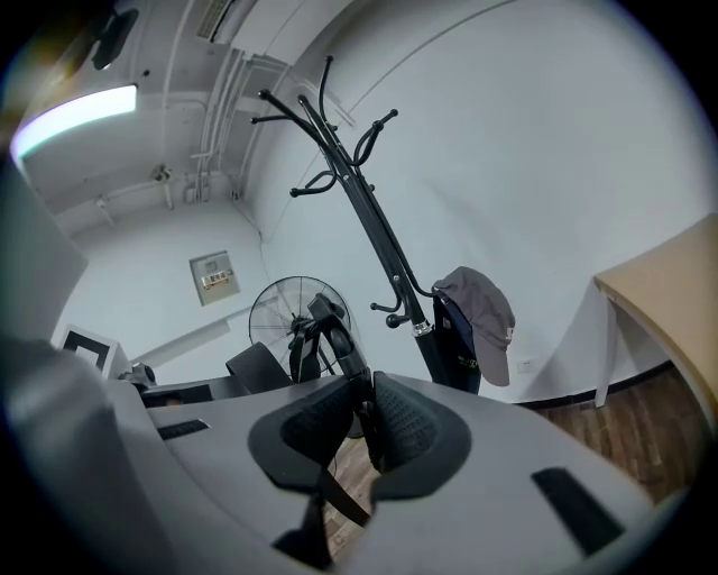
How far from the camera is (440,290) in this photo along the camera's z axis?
1.153 feet

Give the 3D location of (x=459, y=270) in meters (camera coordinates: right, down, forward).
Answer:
(0.215, -0.045, 0.344)

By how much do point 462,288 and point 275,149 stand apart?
7.005 ft

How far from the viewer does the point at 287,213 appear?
154.5 centimetres

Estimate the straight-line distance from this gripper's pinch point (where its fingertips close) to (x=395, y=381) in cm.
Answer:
3.1

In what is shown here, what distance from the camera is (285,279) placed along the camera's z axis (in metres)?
1.248

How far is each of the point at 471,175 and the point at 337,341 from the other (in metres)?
0.878

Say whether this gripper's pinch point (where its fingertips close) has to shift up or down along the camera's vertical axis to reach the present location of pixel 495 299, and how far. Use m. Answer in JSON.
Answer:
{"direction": "up", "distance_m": 0.035}

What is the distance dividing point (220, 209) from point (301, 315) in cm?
209.9

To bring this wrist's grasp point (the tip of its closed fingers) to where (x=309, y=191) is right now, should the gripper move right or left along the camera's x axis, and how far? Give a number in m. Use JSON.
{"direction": "left", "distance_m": 0.115}

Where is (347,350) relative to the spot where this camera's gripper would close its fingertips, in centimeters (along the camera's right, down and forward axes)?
(-0.2, -1.6, -0.6)

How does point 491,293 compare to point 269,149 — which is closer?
point 491,293

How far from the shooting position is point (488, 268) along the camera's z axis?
667mm

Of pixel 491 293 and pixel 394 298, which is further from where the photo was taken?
pixel 394 298

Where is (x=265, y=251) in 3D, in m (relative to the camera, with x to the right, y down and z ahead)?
(-1.310, -0.536, 2.081)

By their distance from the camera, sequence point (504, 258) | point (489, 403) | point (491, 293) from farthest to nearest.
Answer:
point (504, 258), point (491, 293), point (489, 403)

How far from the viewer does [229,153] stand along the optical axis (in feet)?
4.506

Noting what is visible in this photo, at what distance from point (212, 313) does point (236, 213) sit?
56.99 inches

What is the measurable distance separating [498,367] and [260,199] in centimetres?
256.9

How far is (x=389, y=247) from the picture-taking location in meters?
0.353

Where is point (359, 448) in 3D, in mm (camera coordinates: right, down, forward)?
(-25, 1408, 1189)

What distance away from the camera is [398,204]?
848 mm

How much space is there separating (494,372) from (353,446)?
1.562m

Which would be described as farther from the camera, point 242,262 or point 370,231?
point 242,262

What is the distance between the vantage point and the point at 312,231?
1.386m

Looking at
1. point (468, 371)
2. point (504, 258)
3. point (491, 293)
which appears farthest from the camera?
point (504, 258)

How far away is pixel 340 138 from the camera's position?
93.8 cm
